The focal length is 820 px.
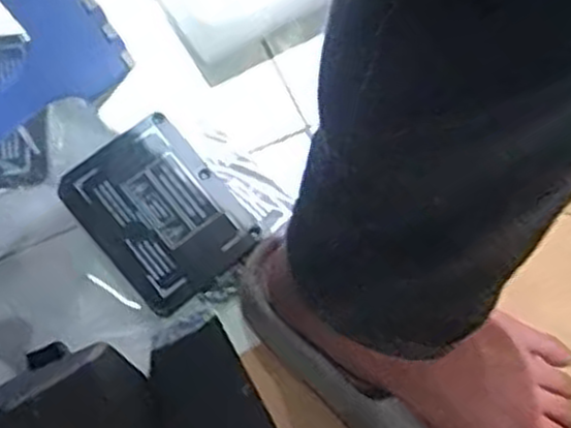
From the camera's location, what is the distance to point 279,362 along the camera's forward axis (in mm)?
602

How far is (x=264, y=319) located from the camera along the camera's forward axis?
1.964 feet

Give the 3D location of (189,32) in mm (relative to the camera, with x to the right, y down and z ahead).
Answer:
(-80, -151, 686)

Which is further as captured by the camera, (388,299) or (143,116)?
(143,116)

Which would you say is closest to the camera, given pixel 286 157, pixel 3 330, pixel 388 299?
pixel 388 299

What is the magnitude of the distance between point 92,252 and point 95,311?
4.8 cm

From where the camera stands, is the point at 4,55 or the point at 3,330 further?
the point at 4,55

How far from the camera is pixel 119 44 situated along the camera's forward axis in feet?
2.156

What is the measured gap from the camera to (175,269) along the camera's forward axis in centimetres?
62.5

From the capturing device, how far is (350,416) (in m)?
0.568

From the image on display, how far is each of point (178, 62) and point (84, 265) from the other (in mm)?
189

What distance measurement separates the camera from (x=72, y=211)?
0.636 m

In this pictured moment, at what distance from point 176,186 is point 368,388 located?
0.718ft

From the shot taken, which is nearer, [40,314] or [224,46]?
[40,314]

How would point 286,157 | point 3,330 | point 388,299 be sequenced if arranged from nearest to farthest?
point 388,299
point 3,330
point 286,157

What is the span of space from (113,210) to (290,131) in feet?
0.513

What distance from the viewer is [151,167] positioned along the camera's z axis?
0.644 metres

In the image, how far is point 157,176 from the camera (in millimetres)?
643

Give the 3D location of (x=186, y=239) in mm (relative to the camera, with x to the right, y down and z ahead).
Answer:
(-77, 20, 632)

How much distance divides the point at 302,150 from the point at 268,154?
0.090 feet

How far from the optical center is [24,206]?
0.645 meters

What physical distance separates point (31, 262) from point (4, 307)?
0.133 feet

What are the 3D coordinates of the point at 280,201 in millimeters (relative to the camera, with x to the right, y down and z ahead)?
(-4, -10, 645)
